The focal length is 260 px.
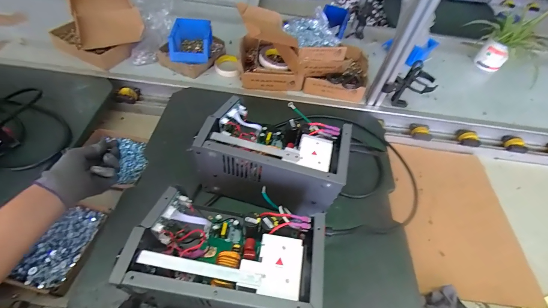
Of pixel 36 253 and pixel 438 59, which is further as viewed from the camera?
pixel 438 59

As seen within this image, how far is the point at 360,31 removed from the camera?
104.8 cm

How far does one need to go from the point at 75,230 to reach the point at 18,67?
541 mm

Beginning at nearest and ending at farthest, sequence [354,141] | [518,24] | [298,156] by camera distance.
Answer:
[298,156] → [354,141] → [518,24]

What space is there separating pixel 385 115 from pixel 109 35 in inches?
36.05

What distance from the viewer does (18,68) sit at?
0.743 metres

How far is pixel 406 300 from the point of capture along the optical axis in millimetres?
474

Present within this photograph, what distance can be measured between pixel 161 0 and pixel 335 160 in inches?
31.63

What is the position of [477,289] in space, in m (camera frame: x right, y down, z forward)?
(0.444, 0.297, 0.577)

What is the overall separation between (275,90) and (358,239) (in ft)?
1.561

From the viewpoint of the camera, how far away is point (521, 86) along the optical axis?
0.886 m

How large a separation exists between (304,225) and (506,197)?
0.690 metres

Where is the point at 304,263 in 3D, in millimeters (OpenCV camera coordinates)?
(41, 148, 356)

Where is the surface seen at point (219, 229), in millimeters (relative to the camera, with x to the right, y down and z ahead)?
(-88, 122, 426)

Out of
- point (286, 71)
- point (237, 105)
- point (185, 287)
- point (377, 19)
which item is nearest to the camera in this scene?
point (185, 287)

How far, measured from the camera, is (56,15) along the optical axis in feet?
3.354

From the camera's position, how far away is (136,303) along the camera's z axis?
423mm

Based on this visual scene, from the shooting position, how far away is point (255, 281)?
33.5 centimetres

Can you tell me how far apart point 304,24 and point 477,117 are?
606 mm

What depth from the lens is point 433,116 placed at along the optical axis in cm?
80.6

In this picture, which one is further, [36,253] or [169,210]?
[36,253]

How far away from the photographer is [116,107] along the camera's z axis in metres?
0.762

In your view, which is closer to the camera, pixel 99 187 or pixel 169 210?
pixel 169 210
